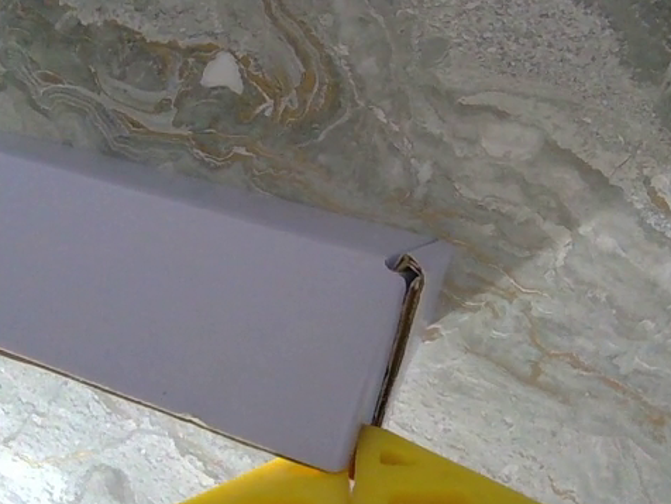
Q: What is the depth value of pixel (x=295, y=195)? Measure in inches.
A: 9.9 in
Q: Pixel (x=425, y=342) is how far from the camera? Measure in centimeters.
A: 24.1 cm
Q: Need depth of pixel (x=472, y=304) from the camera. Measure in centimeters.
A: 23.5 cm
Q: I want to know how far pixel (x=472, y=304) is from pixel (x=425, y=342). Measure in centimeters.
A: 2.7 cm
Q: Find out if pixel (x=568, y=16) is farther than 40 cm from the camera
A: No
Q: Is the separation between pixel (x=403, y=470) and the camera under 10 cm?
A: Yes
